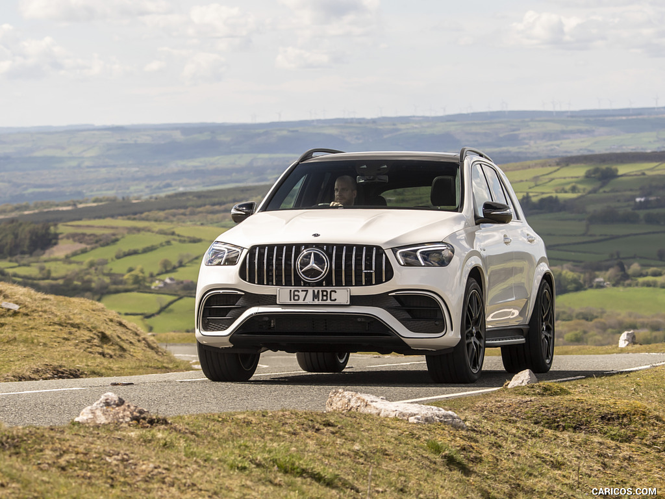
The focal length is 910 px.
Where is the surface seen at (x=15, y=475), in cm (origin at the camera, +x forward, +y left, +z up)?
(373, 130, -92)

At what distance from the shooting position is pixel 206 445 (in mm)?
5000

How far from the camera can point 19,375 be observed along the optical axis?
540 inches

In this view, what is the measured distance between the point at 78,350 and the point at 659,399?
1296 centimetres

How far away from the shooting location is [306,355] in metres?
13.1

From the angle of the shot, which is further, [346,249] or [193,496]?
[346,249]

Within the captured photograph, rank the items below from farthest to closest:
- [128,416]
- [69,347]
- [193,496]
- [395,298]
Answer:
[69,347], [395,298], [128,416], [193,496]

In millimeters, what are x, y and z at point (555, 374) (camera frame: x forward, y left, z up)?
(11703, -2862, -1604)

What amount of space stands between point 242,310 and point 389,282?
1488mm

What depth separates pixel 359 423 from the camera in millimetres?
6070

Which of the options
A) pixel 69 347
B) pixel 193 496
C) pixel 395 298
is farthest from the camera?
pixel 69 347

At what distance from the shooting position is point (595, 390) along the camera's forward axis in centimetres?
895

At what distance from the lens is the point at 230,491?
4160 millimetres

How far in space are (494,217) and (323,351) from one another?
7.88ft

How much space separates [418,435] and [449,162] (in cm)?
513

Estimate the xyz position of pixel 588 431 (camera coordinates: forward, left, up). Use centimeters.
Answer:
(735, -206, -147)

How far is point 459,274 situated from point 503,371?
368 centimetres

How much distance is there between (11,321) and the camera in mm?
19250

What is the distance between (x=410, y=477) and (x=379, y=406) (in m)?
1.56

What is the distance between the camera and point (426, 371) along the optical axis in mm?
12398

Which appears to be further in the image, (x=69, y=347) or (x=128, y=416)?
(x=69, y=347)

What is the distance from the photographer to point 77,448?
4.36 metres
